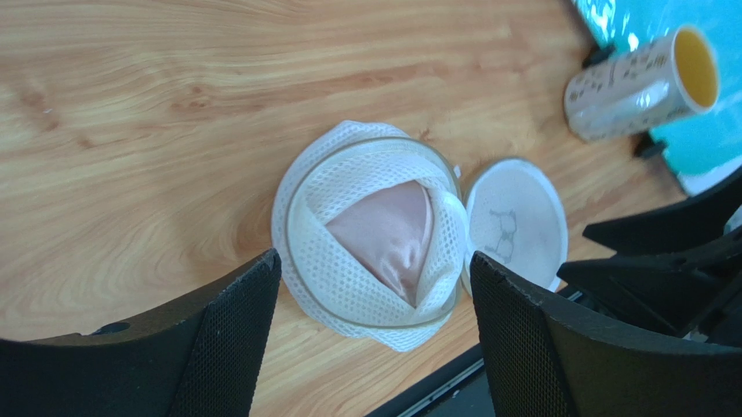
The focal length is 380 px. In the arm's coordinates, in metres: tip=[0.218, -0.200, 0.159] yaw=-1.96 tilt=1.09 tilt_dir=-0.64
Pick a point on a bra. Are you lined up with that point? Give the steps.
Bra: pixel (388, 234)
Spot straight below the gripper: (305, 263)
Error right in the picture ≈ 0.056 m
Error up in the picture ≈ 0.021 m
Picture right, in the arm's axes = (cos(yaw), sin(yaw)) = (cos(-1.96), sin(-1.96)) = (-0.379, -0.925)
Picture up, in the arm's axes = (-sin(yaw), cos(yaw)) = (0.925, -0.379)
Move = error right × picture right + error up × picture up = 0.056 × (-0.379, -0.925) + 0.021 × (0.925, -0.379) = (-0.002, -0.060) m
Target = tip + move = (0.218, -0.200) + (-0.002, -0.060) = (0.216, -0.260) m
Distance to move = √((-0.002)² + (-0.060)²) = 0.060 m
Lined up (within 0.02 m)? 0.060 ≥ 0.02, so no
